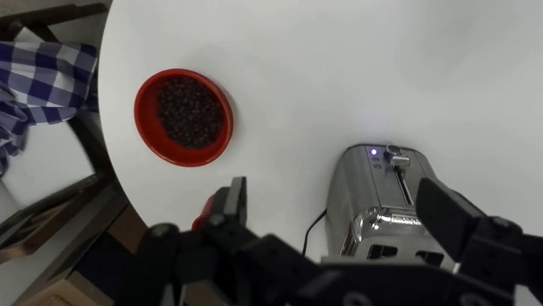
spatial distance the spot at (181, 34) to the spot at (351, 174) (mm) = 359
the spot at (394, 214) depth from viewpoint (mm) = 396
the spot at (9, 108) depth (mm) = 871
the spot at (4, 126) range from camera (mm) = 895
additional distance the spot at (43, 188) beyond the spot at (181, 34) (mm) = 557
